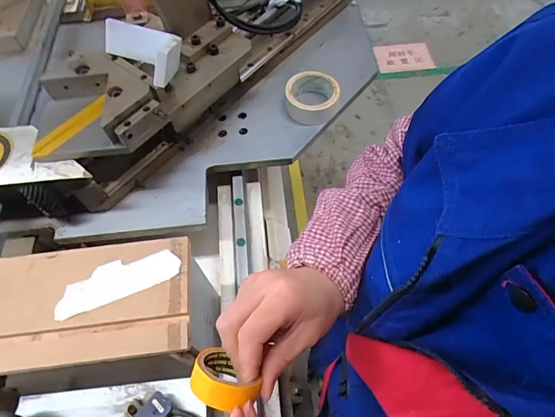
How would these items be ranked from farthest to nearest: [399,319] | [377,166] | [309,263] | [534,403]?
[377,166] > [309,263] > [399,319] > [534,403]

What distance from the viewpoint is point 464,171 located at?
0.796 feet

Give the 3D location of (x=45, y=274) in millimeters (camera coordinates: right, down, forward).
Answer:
(-282, 80, 475)

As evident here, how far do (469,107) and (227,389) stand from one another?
0.782ft

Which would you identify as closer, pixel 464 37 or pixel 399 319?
pixel 399 319

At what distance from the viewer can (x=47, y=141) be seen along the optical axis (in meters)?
0.569

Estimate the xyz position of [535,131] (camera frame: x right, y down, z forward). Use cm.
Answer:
(14.6, -4.4, 21.9)

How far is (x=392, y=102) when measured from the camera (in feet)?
6.143

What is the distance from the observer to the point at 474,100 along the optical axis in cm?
24.4

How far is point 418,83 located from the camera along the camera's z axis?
188.9 centimetres

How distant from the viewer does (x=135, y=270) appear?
18.68 inches

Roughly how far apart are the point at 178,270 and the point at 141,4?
2.469ft

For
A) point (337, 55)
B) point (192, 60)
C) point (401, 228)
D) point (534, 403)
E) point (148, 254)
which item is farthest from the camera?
point (337, 55)

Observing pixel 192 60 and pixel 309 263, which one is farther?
pixel 192 60

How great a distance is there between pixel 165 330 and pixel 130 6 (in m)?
0.838

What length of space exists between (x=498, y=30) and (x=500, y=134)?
2309 millimetres

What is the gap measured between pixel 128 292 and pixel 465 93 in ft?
1.342

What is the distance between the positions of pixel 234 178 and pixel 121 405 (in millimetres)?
403

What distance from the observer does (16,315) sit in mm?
456

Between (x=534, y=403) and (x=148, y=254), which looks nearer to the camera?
(x=534, y=403)

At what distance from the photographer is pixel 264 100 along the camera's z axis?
2.509 feet

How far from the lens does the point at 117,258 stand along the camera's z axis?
0.480m

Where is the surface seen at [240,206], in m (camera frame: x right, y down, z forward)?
(-0.066, -0.003, 0.698)
